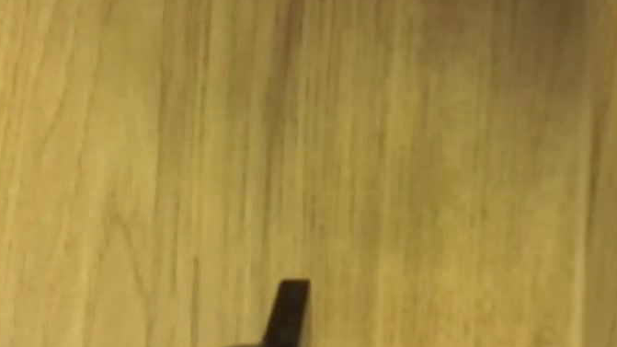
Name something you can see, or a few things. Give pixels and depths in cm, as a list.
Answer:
- wood-grained cabinet door (408, 116): 26.9 cm

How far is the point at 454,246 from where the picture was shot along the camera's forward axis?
10.32 inches

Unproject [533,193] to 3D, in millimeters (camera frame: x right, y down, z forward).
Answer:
(90, 8, 265)

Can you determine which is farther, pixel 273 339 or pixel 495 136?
pixel 495 136

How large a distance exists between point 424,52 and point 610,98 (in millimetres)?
78

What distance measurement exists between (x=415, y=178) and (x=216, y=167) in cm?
7.8

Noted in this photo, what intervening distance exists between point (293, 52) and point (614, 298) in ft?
0.530

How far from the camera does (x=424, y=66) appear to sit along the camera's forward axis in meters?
0.271

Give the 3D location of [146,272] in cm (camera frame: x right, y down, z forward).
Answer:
(-6.2, 3.8, 26.2)

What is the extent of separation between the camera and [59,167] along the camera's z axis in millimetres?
268

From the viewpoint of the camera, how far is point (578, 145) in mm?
267

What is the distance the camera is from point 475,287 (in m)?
0.260

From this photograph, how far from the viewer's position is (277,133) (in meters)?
0.268

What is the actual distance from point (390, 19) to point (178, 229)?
11.8 centimetres

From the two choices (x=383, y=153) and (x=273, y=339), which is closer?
(x=273, y=339)

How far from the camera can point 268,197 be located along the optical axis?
0.870 ft

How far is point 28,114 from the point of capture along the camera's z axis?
10.66 inches
